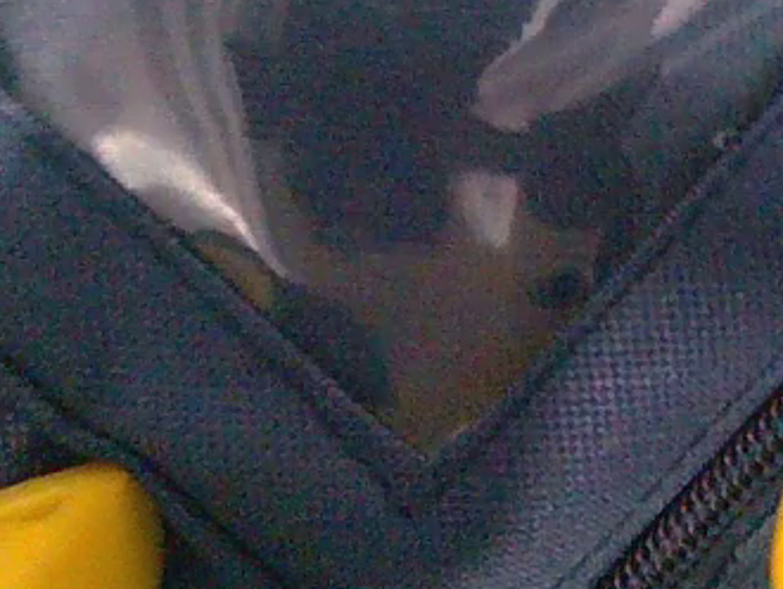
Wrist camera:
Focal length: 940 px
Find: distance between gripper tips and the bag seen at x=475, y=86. 0.043 m
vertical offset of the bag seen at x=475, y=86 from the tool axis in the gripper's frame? up 0.040 m
